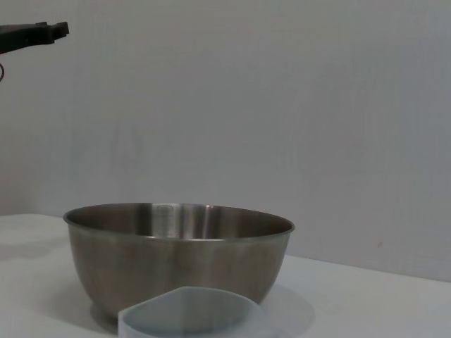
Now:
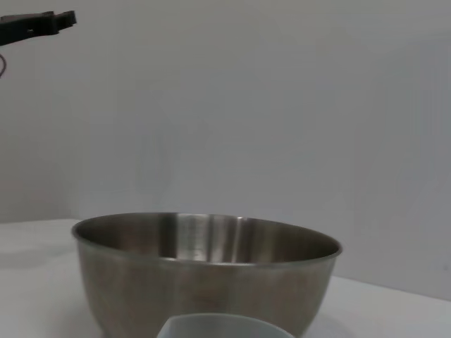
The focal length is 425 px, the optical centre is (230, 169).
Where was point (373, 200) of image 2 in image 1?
[321, 187]
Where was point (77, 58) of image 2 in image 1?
[41, 56]
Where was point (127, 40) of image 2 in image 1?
[93, 40]
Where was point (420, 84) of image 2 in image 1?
[359, 87]
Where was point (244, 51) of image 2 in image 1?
[205, 54]
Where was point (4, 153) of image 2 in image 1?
out of view
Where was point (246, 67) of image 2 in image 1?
[208, 69]
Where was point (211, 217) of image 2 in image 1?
[182, 205]
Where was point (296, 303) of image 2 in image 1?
[258, 271]
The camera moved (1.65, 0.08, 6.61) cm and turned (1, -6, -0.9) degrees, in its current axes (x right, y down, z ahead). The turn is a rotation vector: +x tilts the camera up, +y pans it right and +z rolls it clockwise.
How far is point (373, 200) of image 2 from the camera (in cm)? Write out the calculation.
Match in image 1: (321, 187)
Lens distortion: small
Without the rotation = (321, 187) rotated by (-1, 6, 0.9) degrees = (369, 197)
Shift in x = 369 − 373 = -4 px, too small to triangulate
Depth by eye ≈ 57.6 cm
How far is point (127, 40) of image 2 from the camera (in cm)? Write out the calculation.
Match in image 1: (93, 40)
Lens distortion: small
Without the rotation = (93, 40) rotated by (-1, 6, 0.9) degrees = (143, 50)
Shift in x = 143 − 127 = 16 px
Pixels from centre = 143 − 230 = -87 px
Depth = (focal length × move right − pixels from centre × move ahead) ÷ shift = (425 × 1.65 − (-87) × 6.61) ÷ 16 = (701.25 − (-575.07)) ÷ 16 = 1276.32 ÷ 16 = 79.8 cm
